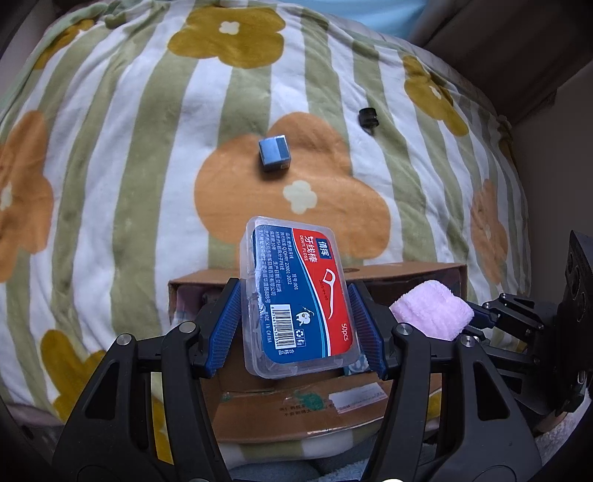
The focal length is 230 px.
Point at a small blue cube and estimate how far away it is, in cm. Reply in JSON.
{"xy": [274, 153], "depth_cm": 30.6}
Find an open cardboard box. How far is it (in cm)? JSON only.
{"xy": [282, 408], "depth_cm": 21.1}
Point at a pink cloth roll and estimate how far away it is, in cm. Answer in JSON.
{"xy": [432, 313], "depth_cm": 13.9}
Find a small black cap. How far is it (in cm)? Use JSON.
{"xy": [368, 117], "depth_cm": 39.0}
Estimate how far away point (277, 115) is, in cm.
34.2
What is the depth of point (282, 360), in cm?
8.4
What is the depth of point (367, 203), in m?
0.353
